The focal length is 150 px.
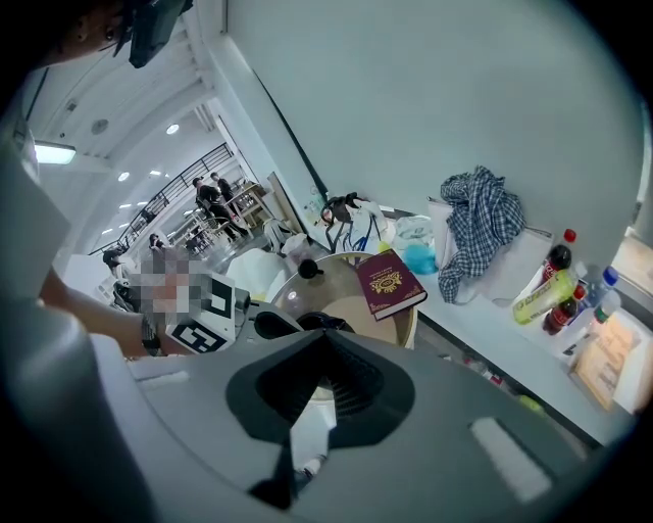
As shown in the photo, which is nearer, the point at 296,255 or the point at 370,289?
the point at 370,289

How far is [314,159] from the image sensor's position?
3.797 feet

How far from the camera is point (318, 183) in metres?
1.349

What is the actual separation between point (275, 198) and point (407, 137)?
2.317 meters

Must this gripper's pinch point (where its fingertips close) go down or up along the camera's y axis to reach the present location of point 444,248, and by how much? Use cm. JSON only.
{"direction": "up", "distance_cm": 7.8}

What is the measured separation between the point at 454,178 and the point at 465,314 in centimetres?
42.3

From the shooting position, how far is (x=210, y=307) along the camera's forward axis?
0.146m

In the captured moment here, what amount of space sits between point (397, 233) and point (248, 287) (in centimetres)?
118.1

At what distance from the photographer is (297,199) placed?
4.587 feet

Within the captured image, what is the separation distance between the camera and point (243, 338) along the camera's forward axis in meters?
0.181

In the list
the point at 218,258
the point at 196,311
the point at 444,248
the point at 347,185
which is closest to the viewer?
the point at 196,311

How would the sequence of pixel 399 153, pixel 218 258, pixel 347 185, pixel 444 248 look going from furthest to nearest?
pixel 218 258 → pixel 347 185 → pixel 399 153 → pixel 444 248

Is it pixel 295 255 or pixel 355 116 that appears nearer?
pixel 355 116

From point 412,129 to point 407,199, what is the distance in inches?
11.62

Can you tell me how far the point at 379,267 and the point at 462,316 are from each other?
335 millimetres

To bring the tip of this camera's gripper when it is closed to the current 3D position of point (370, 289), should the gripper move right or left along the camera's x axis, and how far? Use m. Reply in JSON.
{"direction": "right", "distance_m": 0.142}

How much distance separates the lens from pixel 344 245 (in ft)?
3.207

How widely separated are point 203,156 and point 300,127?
21.566 ft

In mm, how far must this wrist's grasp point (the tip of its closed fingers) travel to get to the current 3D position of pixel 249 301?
156

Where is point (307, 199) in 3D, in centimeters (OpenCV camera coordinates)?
(-18.4, -54.3, 142.3)

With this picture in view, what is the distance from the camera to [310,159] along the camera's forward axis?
1218 mm

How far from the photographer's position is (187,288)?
0.439 ft

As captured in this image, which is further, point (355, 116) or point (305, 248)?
point (305, 248)

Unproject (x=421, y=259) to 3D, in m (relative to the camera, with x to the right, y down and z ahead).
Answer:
(0.368, 0.013, 0.546)

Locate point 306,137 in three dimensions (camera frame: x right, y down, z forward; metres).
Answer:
(-0.155, -0.911, 1.011)

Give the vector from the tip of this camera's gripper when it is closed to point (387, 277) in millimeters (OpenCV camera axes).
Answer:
(196, 12, 359)

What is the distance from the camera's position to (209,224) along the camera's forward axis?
112.59 inches
